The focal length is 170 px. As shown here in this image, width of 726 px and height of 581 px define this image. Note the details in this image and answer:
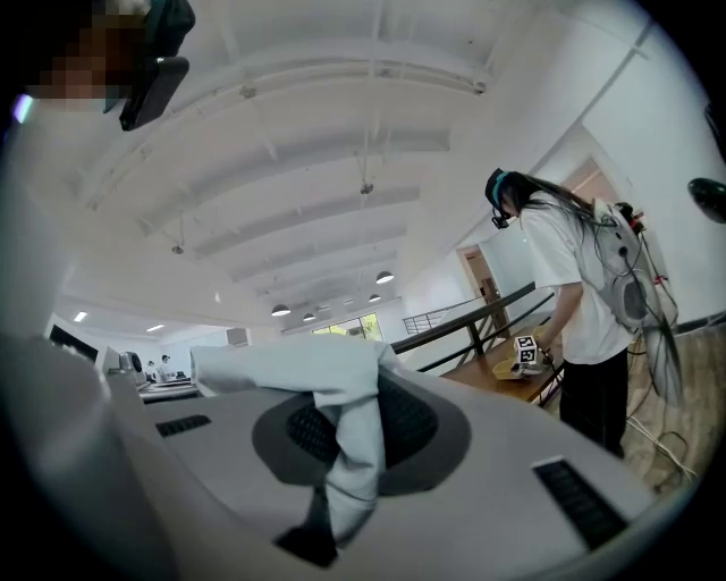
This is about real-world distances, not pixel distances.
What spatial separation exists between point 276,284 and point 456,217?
580.8 centimetres

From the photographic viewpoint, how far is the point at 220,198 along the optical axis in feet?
6.870

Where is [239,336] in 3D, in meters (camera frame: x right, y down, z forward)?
(-4.540, 1.897, 5.153)

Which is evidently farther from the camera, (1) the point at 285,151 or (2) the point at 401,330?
(2) the point at 401,330

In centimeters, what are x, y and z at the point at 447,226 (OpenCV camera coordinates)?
(181.8, -128.5, 349.4)

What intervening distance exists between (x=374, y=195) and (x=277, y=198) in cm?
212.6

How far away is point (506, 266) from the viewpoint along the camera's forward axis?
4.137m

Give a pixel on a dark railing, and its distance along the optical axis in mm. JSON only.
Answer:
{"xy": [465, 325], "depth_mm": 1182}

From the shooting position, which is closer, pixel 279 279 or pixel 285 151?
pixel 285 151

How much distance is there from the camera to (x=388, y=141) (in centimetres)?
215.7

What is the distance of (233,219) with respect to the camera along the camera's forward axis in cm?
291.3

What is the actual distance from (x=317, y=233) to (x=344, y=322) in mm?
4903

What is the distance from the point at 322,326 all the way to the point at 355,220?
17.667 feet

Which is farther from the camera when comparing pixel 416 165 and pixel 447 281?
pixel 447 281

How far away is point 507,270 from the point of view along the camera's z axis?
4.131m

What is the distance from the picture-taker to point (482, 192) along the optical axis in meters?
2.267

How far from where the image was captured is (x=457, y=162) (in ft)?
8.111

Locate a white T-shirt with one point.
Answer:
[597, 326]

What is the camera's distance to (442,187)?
10.263 ft
